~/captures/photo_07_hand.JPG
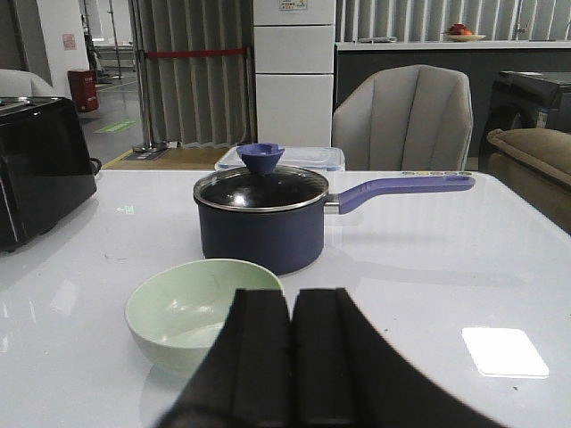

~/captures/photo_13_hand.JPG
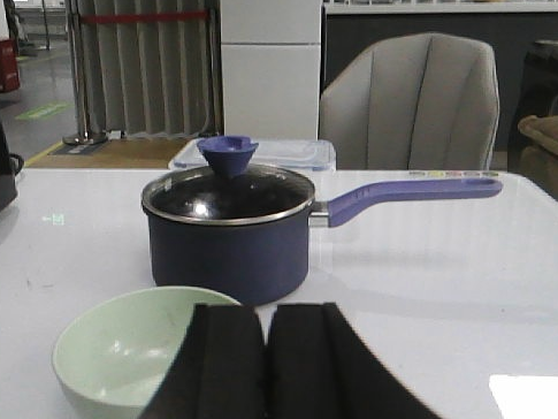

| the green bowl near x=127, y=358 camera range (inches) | 18.1 |
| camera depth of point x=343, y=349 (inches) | 4.0 |
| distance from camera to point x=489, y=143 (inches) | 54.9 |
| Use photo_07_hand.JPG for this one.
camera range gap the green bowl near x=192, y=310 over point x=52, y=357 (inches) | 2.5 |
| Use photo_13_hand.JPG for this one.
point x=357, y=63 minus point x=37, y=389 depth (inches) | 46.2 |
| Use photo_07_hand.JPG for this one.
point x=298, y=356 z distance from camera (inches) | 3.7 |
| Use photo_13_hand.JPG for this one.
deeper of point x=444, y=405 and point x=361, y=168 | point x=361, y=168 |
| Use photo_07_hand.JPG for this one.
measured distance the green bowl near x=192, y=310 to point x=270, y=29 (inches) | 119.0 |
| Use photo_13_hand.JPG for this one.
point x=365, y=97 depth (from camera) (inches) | 63.1 |
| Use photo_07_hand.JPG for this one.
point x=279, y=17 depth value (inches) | 122.7 |
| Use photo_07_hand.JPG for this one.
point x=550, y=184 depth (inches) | 52.2 |
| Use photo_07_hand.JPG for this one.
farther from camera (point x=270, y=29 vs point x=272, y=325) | point x=270, y=29 |
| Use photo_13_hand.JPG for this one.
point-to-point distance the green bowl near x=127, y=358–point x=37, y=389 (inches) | 2.7 |
